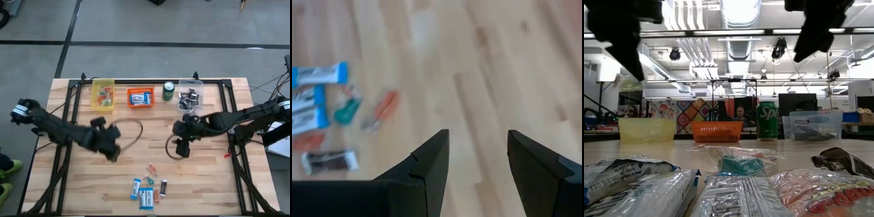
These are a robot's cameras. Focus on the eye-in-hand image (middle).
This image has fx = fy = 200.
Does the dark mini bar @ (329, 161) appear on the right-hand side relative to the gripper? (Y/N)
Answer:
N
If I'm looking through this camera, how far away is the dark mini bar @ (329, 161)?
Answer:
It's roughly 26.4 centimeters from the lens.
